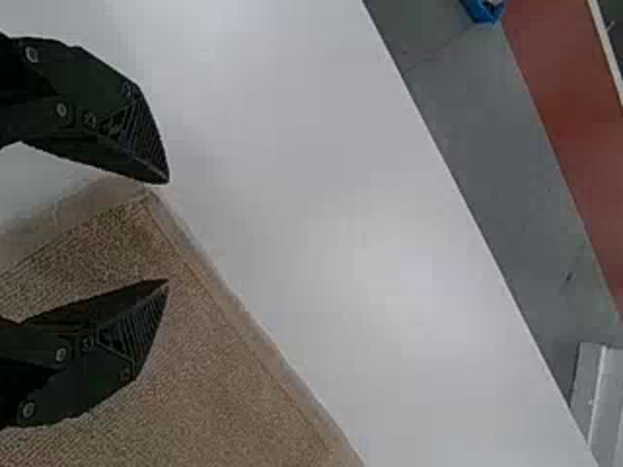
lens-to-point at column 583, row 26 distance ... 215.5 cm.
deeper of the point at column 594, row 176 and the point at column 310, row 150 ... The point at column 594, row 176.
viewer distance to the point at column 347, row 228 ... 26.9 cm.
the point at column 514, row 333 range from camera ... 36.3 cm.
